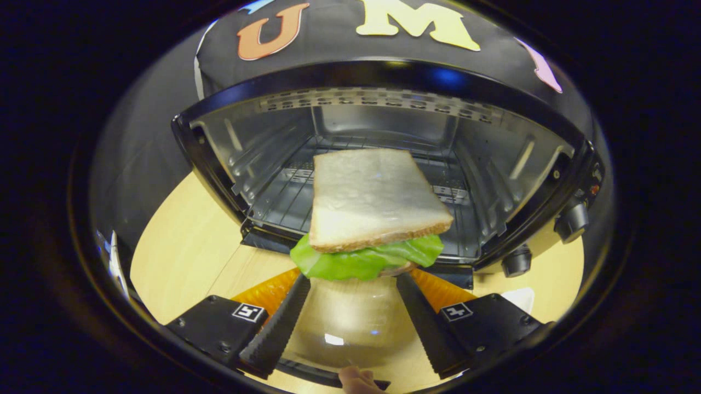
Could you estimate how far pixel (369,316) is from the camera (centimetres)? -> I'd say 13.8 cm.
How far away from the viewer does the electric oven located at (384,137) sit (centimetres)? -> 31.6 cm, roughly.
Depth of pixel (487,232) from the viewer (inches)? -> It's roughly 5.3 in from the lens.
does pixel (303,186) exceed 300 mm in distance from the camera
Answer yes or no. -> No
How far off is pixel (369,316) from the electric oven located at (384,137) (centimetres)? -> Best guess: 32.6 cm.
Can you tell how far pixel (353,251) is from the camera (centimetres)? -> Maybe 10.9 cm.
